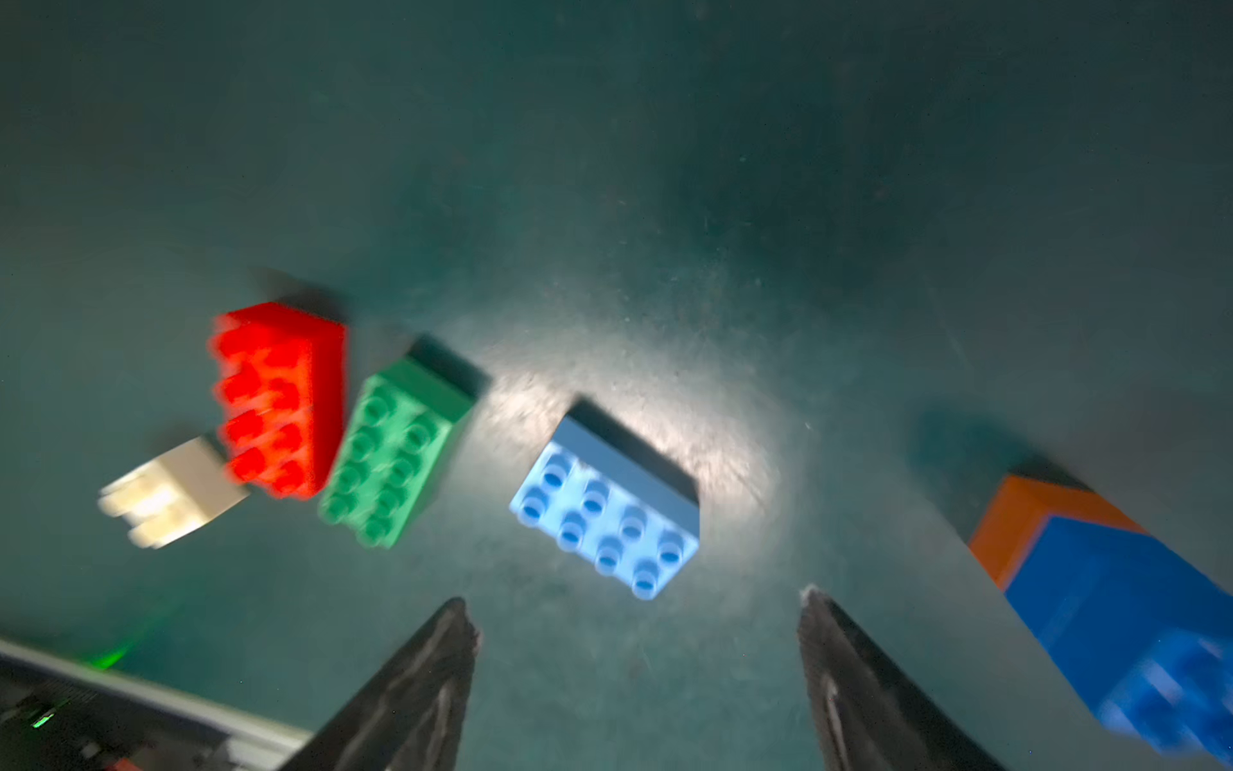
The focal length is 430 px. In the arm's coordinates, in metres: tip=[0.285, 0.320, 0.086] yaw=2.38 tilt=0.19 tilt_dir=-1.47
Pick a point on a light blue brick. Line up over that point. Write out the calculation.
Light blue brick: pixel (610, 512)
Going straight down, the gripper lands at: (650, 450)
Offset right in the picture: about -0.012 m
Offset up in the picture: about -0.012 m
Picture right, in the arm's axes = (cos(yaw), sin(yaw)) = (cos(2.38), sin(2.38)) = (-0.724, 0.690)
Picture up, in the arm's axes = (-sin(yaw), cos(yaw)) = (-0.690, -0.724)
Move = offset right * picture right + offset up * picture up = -0.012 * (-0.724, 0.690) + (-0.012) * (-0.690, -0.724) = (0.017, 0.000) m
New position = tip + move = (0.285, 0.320) + (0.017, 0.000) = (0.302, 0.320) m
Distance to move = sqrt(0.017^2 + 0.000^2) = 0.017 m
Lined up to begin with (within 0.02 m)? 0.017 < 0.02, so yes
